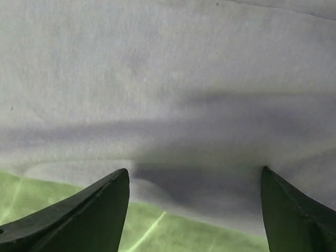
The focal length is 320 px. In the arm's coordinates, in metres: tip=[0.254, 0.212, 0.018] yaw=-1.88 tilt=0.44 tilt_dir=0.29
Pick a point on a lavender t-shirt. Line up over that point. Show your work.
Lavender t-shirt: pixel (198, 68)
Spot straight below the gripper: (197, 170)
Error right in the image ≈ 0.001 m
Error up in the image ≈ 0.051 m
Image right, in the arm's axes = (cos(yaw), sin(yaw)) = (cos(-1.88), sin(-1.88)) = (-0.304, -0.953)
Image up, in the arm's axes = (-sin(yaw), cos(yaw)) = (0.953, -0.304)
Move = error right · image right + error up · image up = 0.001 · (-0.304, -0.953) + 0.051 · (0.953, -0.304) = (0.048, -0.016) m
New position = tip + move = (0.254, 0.212) + (0.048, -0.016) = (0.302, 0.196) m
Length of the move = √(0.048² + (-0.016)²) = 0.051 m
Already lined up (within 0.02 m)? 0.051 ≥ 0.02, so no
